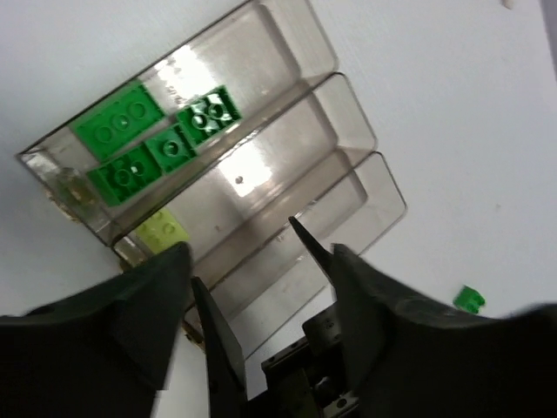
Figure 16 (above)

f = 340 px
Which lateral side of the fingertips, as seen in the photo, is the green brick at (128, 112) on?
Left

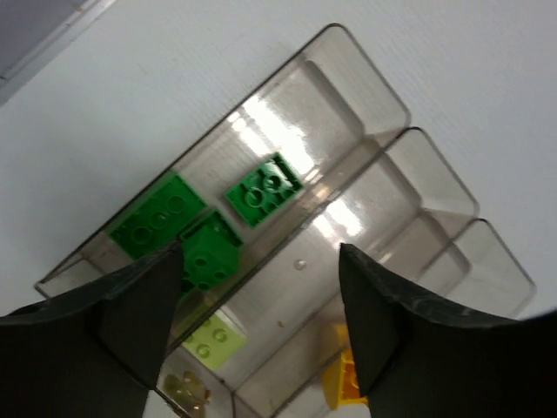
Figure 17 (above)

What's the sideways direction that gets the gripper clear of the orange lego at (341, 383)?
Left

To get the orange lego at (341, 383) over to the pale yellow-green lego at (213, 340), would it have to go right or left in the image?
Left

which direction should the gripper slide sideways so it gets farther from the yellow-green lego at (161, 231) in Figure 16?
Right

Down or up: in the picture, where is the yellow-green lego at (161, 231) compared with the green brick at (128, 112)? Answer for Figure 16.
Down

